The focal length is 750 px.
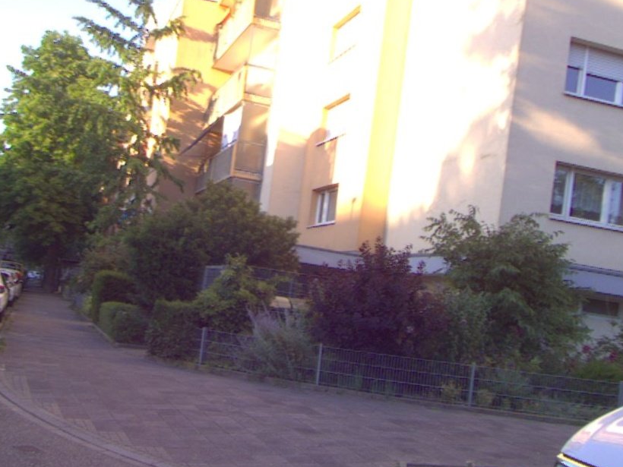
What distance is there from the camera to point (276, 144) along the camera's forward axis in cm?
2720

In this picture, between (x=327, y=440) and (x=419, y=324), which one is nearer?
(x=327, y=440)

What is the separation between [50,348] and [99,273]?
10.7m

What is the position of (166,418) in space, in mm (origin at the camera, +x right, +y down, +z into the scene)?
(-1777, 2169, 8925)

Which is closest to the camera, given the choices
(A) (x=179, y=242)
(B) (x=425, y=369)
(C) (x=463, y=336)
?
(C) (x=463, y=336)

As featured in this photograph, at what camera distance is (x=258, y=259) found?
61.4 ft

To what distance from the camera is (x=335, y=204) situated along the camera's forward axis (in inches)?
1099

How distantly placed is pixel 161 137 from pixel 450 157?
722 inches

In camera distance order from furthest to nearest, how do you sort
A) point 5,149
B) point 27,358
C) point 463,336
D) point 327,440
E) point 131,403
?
point 5,149
point 463,336
point 27,358
point 131,403
point 327,440

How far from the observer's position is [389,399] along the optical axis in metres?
12.4

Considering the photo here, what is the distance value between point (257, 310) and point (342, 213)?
952cm

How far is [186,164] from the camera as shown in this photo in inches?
1315

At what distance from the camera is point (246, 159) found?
1112 inches

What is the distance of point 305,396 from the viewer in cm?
1176

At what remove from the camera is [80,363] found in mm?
12779

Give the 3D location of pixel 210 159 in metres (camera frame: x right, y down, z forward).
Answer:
(-4.57, -3.22, 33.75)

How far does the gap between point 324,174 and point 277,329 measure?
13.0 metres

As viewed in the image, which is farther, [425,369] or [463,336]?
[425,369]

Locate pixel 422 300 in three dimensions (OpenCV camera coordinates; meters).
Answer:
(1.84, 1.09, 12.90)

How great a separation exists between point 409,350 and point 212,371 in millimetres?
3644

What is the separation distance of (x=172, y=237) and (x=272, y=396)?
7.18 m

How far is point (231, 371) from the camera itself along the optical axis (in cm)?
1347

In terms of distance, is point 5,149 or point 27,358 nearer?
point 27,358
